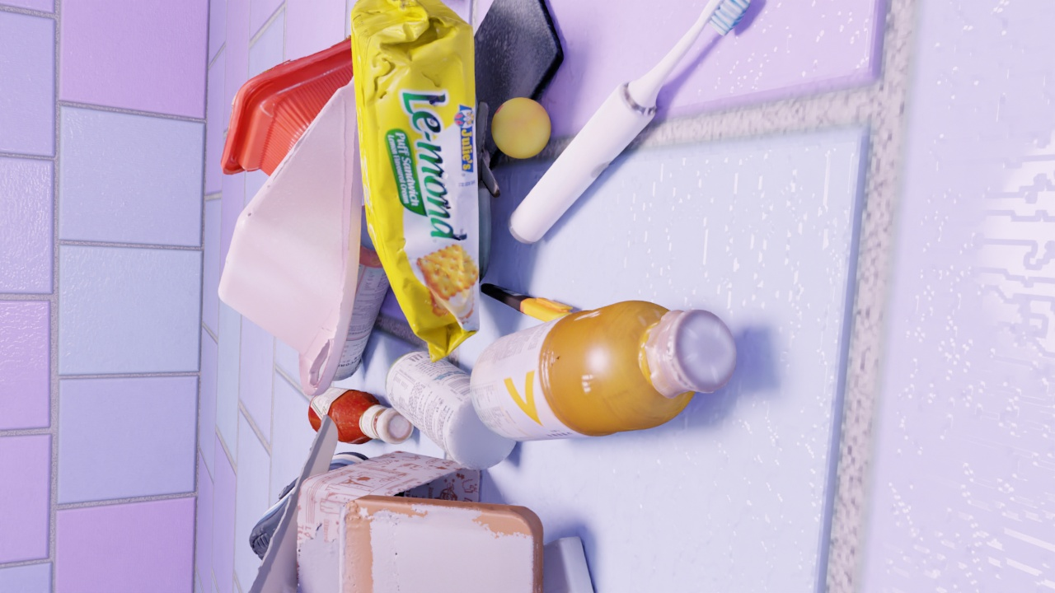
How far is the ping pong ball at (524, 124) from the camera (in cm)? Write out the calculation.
Edge pixels: (521, 97), (521, 159)
Physical span across the view ≈ 4.1 cm
Span in pixels = 159 - 97 = 62 px
Focal length ≈ 760 px
Distance from the camera = focal length × physical span / span in pixels = 760 × 4.1 / 62 = 50.3 cm
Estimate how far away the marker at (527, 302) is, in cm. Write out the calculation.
Edge pixels: (481, 285), (575, 311)
Physical span across the view ≈ 6.8 cm
Span in pixels = √((575 - 481)² + (311 - 285)²) = 98 px
Distance from the camera = focal length × physical span / span in pixels = 760 × 6.8 / 98 = 52.7 cm
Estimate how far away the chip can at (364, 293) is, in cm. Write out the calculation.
Edge pixels: (364, 219), (334, 380)
Physical span across the view ≈ 17.5 cm
Span in pixels = √((364 - 334)² + (380 - 219)²) = 164 px
Distance from the camera = focal length × physical span / span in pixels = 760 × 17.5 / 164 = 81.1 cm
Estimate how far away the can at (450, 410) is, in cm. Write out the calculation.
Edge pixels: (397, 359), (504, 460)
Physical span across the view ≈ 11.5 cm
Span in pixels = √((504 - 397)² + (460 - 359)²) = 147 px
Distance from the camera = focal length × physical span / span in pixels = 760 × 11.5 / 147 = 59.5 cm
